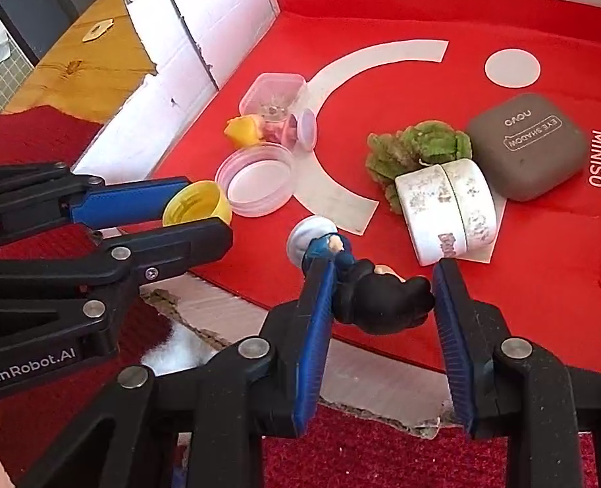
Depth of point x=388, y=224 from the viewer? Point x=388, y=224 sits about 0.17 m away.
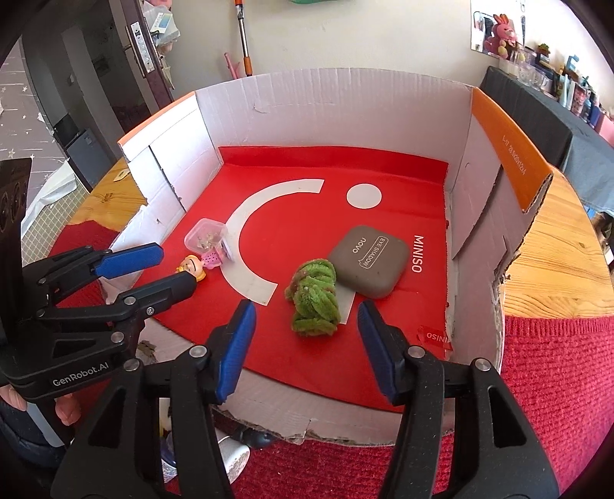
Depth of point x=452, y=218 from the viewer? Point x=452, y=218 sits about 0.18 m away.
